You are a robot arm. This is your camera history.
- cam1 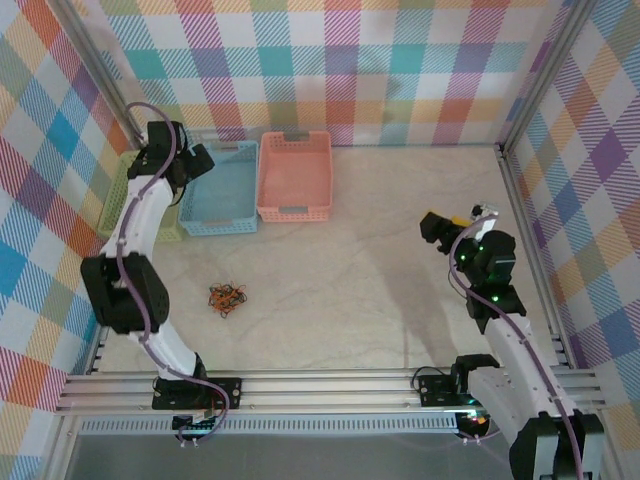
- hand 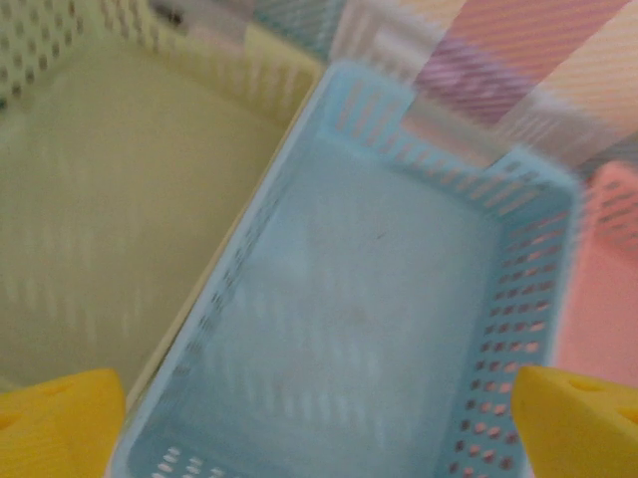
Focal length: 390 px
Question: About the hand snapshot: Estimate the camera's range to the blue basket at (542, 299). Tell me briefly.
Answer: 275 mm.

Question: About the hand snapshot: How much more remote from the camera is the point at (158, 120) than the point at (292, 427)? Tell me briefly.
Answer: Around 50 mm, I think.

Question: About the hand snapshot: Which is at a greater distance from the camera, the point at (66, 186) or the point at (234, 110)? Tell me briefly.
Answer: Farther: the point at (234, 110)

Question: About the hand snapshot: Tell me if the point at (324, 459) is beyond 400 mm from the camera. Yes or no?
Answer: no

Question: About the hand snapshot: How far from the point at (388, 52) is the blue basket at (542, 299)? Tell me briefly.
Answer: About 251 mm.

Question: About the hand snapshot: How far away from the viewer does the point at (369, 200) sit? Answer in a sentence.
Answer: It's roughly 338 mm from the lens.

